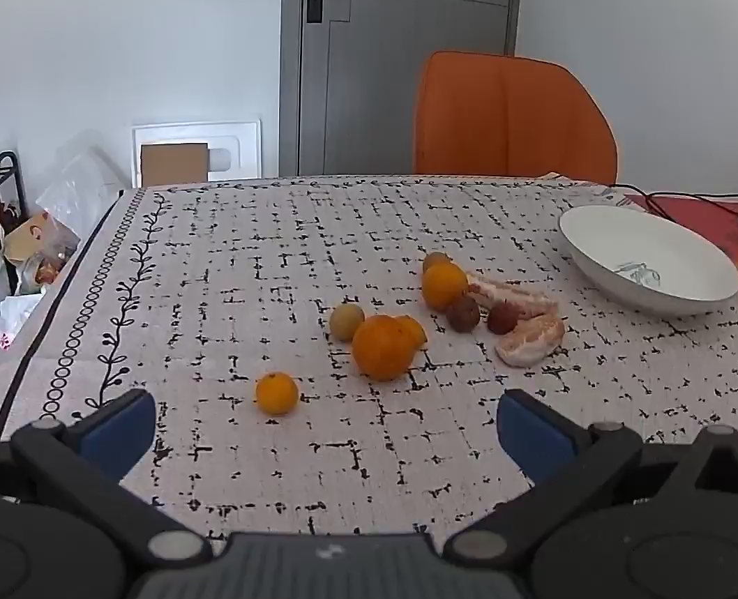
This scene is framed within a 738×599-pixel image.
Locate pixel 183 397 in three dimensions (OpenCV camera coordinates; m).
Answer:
(-0.115, 0.062, 0.305)

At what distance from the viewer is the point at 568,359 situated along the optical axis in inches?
14.71

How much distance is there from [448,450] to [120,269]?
1.064 ft

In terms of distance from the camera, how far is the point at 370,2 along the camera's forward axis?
5.300ft

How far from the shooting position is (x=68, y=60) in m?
1.462

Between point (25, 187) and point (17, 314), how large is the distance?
584 mm

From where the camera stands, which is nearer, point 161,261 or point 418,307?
point 418,307

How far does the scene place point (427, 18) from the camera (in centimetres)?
168.9

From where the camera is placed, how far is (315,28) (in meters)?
1.622

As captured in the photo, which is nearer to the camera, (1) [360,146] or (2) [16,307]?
(2) [16,307]

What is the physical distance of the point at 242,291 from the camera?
0.409m

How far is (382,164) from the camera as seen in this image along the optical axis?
1936 mm

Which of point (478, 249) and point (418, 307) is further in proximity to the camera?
point (478, 249)

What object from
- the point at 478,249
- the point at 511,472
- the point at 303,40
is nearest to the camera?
the point at 511,472

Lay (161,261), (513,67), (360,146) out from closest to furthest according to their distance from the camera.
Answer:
(161,261), (513,67), (360,146)

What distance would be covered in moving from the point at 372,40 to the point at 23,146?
1361 mm

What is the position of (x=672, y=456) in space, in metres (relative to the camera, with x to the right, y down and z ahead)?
(0.059, 0.031, 0.085)

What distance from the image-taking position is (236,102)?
5.592 ft

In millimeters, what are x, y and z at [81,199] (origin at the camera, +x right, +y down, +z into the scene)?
(-955, -325, 1518)

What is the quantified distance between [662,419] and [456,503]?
0.170 m

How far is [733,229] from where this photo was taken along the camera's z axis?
679 millimetres

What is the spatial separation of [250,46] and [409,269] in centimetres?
149.3

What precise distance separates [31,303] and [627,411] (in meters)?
1.649
